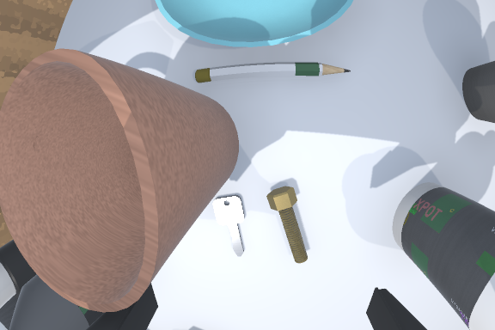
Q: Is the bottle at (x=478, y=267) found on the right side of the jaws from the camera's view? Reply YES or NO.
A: YES
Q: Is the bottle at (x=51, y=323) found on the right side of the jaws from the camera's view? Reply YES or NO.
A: NO
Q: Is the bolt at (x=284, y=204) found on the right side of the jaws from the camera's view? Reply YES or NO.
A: YES
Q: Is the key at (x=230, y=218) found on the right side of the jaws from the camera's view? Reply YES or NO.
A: NO
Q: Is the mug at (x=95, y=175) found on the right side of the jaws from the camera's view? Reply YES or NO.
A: NO
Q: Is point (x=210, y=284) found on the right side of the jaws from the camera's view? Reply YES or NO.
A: NO
